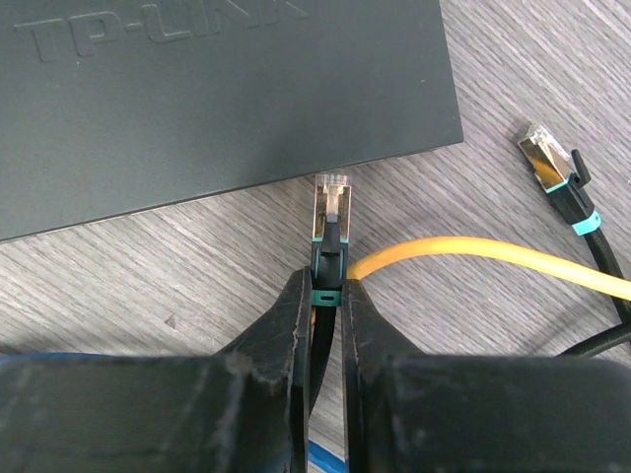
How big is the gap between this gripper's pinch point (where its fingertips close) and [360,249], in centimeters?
1.9

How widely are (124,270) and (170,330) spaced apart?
0.085 feet

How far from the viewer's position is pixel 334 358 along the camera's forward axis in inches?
6.30

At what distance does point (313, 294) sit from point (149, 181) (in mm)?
57

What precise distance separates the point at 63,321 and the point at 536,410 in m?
0.16

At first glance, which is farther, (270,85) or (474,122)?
(474,122)

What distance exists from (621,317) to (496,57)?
4.52 inches

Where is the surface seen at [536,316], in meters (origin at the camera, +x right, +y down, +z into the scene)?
(0.089, 0.032, 0.167)

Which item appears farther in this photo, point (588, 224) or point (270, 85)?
point (588, 224)

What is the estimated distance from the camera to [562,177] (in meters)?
0.15

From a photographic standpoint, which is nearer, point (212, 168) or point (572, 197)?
point (212, 168)

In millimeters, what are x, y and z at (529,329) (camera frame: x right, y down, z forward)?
(87, 38, 167)

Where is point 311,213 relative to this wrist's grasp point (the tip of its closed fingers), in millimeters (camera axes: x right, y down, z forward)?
(-6, -26, 4)

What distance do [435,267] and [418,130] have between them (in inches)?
2.20

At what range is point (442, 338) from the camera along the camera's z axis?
0.537 feet

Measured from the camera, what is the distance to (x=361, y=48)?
4.95 inches

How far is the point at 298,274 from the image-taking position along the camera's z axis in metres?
0.14

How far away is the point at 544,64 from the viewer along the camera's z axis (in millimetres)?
157

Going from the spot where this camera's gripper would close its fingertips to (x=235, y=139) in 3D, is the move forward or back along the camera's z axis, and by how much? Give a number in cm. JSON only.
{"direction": "back", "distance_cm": 2.4}

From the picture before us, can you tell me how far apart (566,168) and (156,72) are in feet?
0.47

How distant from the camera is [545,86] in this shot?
15.8 centimetres

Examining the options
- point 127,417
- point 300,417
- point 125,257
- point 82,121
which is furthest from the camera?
point 125,257

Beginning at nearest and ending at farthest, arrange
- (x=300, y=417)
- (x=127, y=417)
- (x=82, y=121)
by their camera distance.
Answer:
(x=127, y=417) → (x=300, y=417) → (x=82, y=121)

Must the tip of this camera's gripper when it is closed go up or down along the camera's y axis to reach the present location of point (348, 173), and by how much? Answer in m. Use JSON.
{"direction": "up", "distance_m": 0.040}

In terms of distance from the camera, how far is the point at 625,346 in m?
0.17

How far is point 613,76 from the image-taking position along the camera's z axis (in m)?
0.16

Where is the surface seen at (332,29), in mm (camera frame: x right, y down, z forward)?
(5, -61, 125)
